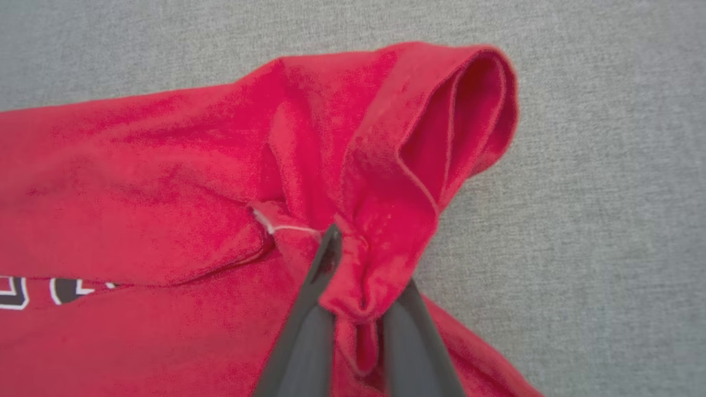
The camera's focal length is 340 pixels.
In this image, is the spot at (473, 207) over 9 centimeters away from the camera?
yes
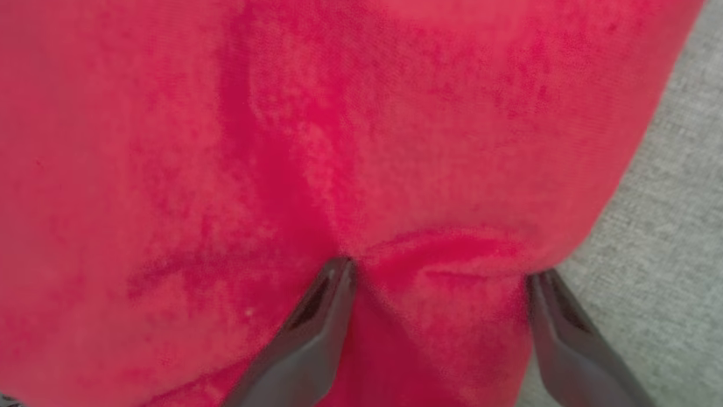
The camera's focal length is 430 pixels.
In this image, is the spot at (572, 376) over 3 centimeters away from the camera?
yes
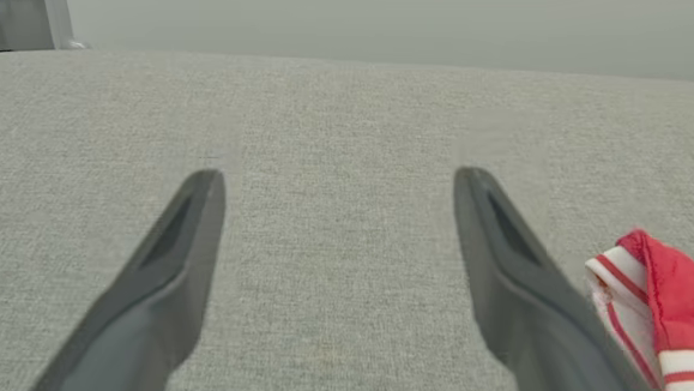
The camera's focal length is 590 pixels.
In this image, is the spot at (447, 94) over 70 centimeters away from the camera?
no
